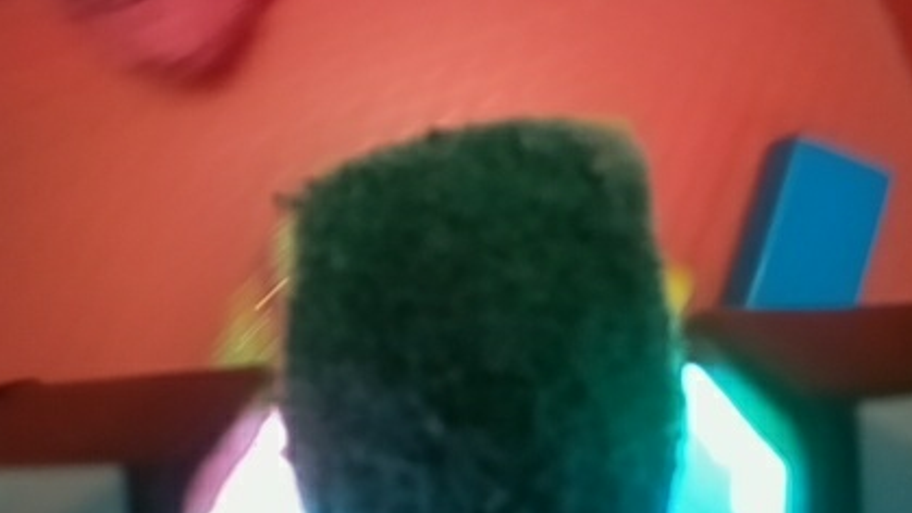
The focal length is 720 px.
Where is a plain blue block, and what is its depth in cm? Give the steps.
Position in the image: (819, 198)
Edge pixels: (751, 217), (869, 254)
Apparent size = sqrt((869 - 751)^2 + (254 - 217)^2) = 124 px
Physical size ≈ 3.2 cm
Depth = focal length * physical size / apparent size = 720 * 3.2 / 124 = 18.6 cm
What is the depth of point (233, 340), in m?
0.169
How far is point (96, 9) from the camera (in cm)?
15.4
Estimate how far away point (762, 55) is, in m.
0.198
